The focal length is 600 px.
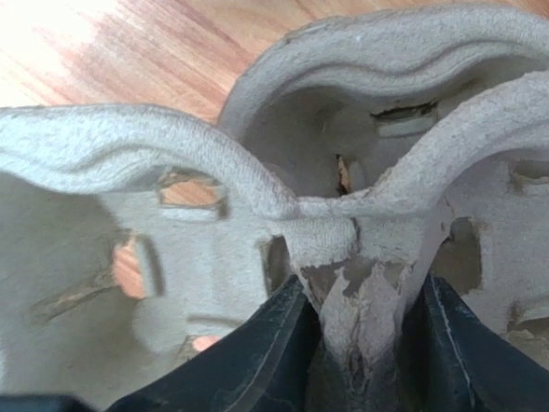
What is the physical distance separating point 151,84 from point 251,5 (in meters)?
0.044

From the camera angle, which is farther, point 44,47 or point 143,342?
point 44,47

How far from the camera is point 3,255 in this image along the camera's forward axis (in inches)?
5.83

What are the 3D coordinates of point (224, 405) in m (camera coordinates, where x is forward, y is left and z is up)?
(0.075, 0.006, -0.025)

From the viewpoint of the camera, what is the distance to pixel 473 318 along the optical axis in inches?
4.25

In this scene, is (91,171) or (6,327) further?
(6,327)

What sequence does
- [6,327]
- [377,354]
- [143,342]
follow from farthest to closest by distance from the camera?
1. [143,342]
2. [6,327]
3. [377,354]

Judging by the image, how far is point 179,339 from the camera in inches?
6.77

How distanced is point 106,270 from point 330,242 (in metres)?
0.078

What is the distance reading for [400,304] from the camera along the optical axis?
0.113 metres

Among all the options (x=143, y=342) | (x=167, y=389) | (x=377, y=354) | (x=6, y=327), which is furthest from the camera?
(x=143, y=342)

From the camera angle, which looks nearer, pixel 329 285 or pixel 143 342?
pixel 329 285

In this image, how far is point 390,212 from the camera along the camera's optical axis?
0.103 m

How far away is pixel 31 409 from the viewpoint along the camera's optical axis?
0.036 m

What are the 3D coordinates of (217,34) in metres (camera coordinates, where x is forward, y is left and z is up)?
(0.209, 0.018, 0.057)

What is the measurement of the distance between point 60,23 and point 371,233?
0.502 ft

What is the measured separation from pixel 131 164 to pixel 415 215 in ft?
0.184

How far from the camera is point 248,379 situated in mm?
86

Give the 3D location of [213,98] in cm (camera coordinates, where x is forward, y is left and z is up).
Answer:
(21.6, 2.0, 3.7)

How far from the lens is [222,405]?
0.075 m

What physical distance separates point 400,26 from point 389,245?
0.147ft

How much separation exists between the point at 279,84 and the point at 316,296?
0.147 feet

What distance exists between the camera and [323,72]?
127mm
